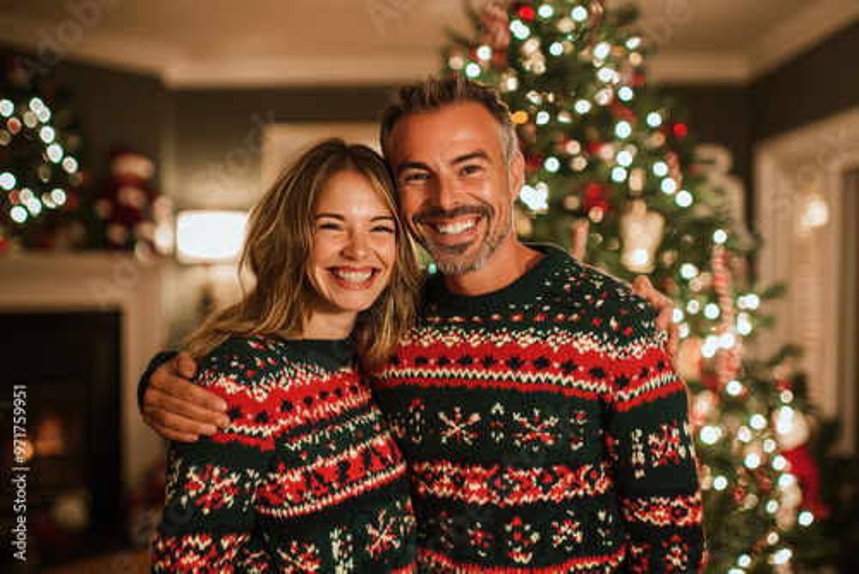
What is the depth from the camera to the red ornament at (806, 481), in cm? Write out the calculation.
Opposite edges: (795, 446), (821, 519)
Actual size parallel to the image plane ≈ 34.2 cm
Size in the image = √((821 − 795)² + (519 − 446)²) = 77 px
Focal length ≈ 630 px
Distance from the camera = focal length × actual size / size in the image = 630 × 34.2 / 77 = 279.8 cm
